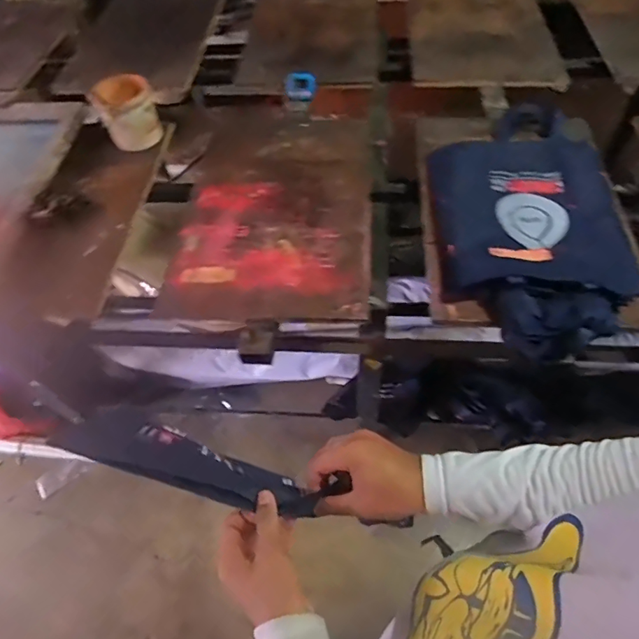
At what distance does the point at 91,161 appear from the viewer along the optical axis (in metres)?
1.164

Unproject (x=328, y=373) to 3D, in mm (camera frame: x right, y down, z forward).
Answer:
(33, 188, 1623)

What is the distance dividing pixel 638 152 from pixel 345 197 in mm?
838

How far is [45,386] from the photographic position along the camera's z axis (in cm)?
155.5

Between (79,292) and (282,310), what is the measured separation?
465 mm

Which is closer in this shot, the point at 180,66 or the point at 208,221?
the point at 208,221

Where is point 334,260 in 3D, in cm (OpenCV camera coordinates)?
(2.9, -11.5, 90.9)

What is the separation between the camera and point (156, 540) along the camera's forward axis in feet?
4.878

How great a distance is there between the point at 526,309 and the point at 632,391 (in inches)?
42.01

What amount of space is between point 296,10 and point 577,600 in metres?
1.868

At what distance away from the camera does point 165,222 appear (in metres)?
1.672

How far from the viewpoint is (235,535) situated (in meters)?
0.476

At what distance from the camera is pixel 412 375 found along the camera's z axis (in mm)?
1507

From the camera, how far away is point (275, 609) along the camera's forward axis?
0.410m

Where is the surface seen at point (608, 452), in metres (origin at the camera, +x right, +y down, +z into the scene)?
(0.269, 0.124, 0.436)

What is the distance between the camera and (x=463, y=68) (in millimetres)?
1625

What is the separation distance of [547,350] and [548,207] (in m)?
0.351

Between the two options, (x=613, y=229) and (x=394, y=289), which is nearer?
(x=613, y=229)

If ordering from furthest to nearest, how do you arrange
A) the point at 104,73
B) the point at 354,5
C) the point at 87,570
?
the point at 104,73 → the point at 354,5 → the point at 87,570

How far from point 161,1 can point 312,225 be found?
1493 mm

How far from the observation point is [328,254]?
0.911m

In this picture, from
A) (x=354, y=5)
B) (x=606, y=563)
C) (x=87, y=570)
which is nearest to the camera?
(x=606, y=563)

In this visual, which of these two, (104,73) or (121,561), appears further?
(104,73)
